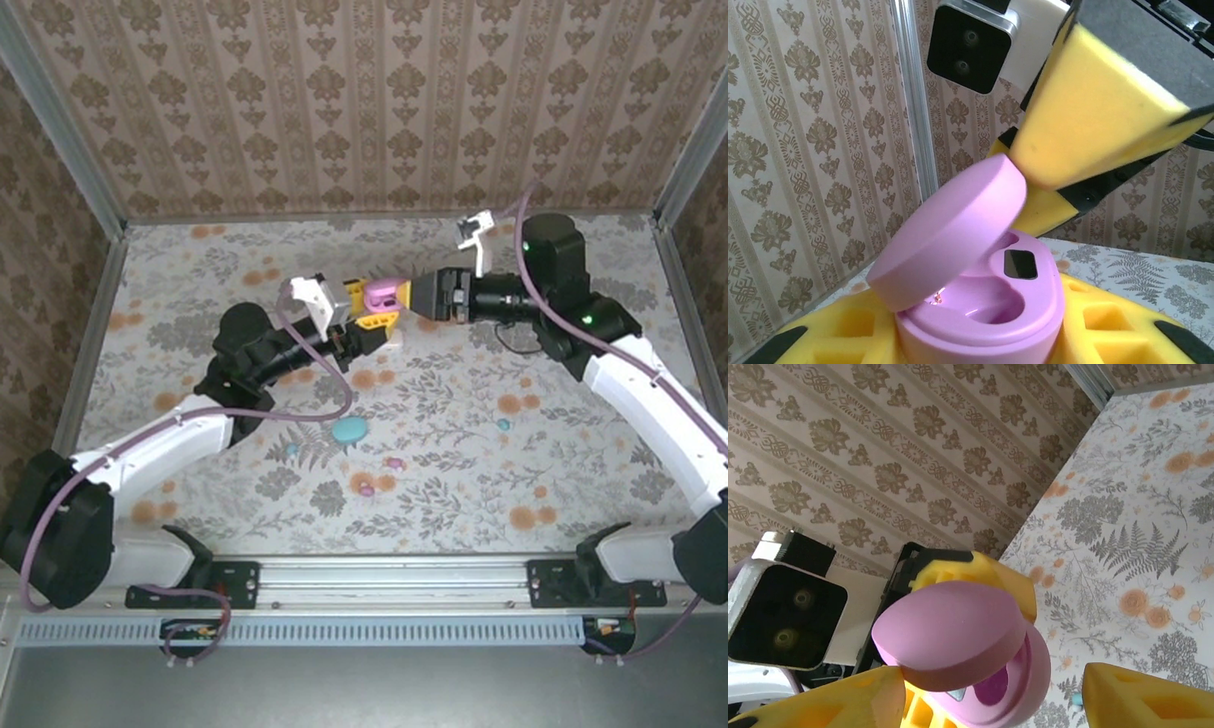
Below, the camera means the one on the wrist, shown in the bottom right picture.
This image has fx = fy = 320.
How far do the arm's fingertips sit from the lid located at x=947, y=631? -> About 19 mm from the lid located at x=947, y=631.
